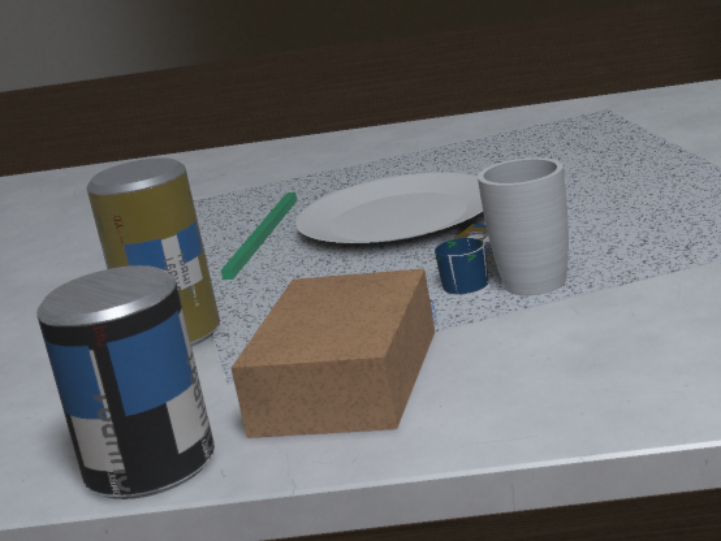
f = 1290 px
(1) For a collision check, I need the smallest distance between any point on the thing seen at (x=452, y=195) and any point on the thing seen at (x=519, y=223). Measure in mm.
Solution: 99 millimetres
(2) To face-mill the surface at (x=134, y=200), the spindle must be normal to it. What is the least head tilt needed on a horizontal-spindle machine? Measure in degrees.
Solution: 0°
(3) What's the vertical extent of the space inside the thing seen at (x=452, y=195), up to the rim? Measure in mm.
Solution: 9 millimetres
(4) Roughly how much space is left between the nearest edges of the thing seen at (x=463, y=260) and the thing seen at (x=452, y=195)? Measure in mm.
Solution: 74 millimetres
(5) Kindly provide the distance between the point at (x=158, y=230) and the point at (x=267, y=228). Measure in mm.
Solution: 238 millimetres
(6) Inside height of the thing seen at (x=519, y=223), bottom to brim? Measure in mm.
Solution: 76 millimetres
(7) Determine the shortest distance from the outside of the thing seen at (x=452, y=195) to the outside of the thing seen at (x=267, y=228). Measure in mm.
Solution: 26 millimetres
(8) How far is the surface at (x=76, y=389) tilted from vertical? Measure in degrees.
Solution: 0°
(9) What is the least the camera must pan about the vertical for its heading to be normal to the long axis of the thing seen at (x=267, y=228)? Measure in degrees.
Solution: 77°
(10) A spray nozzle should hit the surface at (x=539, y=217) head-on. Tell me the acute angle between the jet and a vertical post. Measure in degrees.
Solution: 88°
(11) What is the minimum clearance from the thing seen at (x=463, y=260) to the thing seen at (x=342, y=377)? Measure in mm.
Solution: 62 millimetres
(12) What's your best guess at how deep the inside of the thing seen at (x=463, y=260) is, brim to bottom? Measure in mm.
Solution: 25 millimetres
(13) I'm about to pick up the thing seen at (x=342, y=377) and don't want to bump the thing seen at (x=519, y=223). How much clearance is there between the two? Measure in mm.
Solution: 65 millimetres
